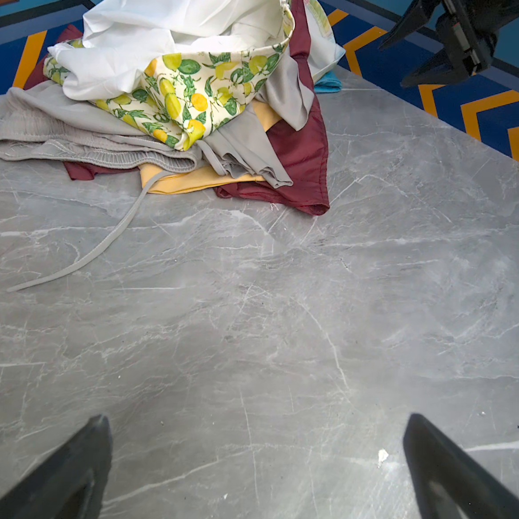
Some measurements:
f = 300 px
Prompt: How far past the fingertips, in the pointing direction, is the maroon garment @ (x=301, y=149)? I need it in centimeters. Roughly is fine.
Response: In the gripper's forward direction, the gap from the tips to the maroon garment @ (x=301, y=149) measures 36 cm.

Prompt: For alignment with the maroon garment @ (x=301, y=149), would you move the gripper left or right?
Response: To bring the tool in line with the maroon garment @ (x=301, y=149), nudge it right.

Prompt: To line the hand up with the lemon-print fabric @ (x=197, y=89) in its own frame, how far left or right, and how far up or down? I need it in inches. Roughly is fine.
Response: To line the gripper up with the lemon-print fabric @ (x=197, y=89) in its own frame, it should move 3 in to the left and 4 in up.

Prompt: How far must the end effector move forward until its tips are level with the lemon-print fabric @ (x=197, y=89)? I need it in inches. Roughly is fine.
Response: The fingertips would draw level with the lemon-print fabric @ (x=197, y=89) after a forward move of 13 in.

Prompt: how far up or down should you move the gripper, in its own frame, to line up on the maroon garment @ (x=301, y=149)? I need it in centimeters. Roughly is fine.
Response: The up/down move of the end effector in its own frame that lines it up with the maroon garment @ (x=301, y=149) is 3 cm up.

